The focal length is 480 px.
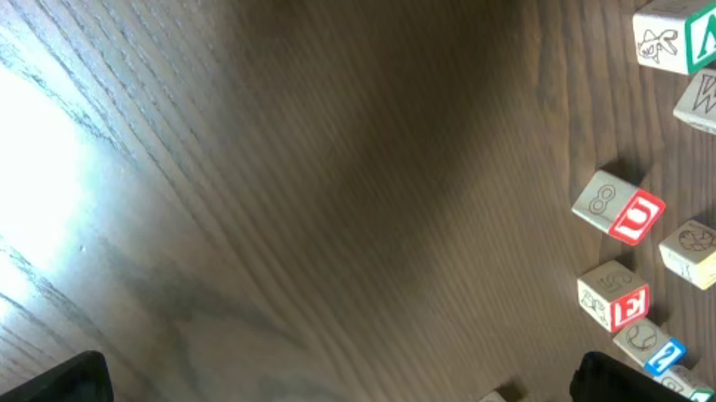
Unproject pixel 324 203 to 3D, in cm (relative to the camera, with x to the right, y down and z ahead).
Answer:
(-1.7, 0.1, 24.5)

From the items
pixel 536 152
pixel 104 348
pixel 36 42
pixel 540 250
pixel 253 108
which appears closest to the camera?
pixel 36 42

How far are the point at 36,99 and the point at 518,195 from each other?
0.25m

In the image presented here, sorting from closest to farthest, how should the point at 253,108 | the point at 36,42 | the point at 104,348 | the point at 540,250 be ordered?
the point at 36,42 < the point at 253,108 < the point at 104,348 < the point at 540,250

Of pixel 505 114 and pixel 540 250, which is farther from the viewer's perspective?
pixel 540 250

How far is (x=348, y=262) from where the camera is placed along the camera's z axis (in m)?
0.27

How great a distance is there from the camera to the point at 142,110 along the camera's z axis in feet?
0.65

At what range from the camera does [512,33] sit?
0.24m

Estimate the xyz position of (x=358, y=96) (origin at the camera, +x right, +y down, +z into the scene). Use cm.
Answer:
(0.0, -4.9, 22.7)

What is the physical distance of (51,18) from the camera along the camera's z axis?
17.3 cm

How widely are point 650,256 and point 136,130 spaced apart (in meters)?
0.35

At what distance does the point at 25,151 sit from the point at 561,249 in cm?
30.2

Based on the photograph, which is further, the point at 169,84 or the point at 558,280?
the point at 558,280

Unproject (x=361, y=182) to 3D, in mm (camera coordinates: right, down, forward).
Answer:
(2, -9, 247)

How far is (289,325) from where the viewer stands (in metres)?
0.27

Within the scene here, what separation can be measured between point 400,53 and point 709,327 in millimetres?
392

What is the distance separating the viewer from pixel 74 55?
0.18 meters

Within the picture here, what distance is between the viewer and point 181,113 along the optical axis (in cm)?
20.3

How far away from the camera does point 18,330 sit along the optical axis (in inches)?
8.65

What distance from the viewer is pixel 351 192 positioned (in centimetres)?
24.7

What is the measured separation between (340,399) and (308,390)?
2.6 centimetres

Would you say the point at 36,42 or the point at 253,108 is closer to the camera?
the point at 36,42

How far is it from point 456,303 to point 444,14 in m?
0.17
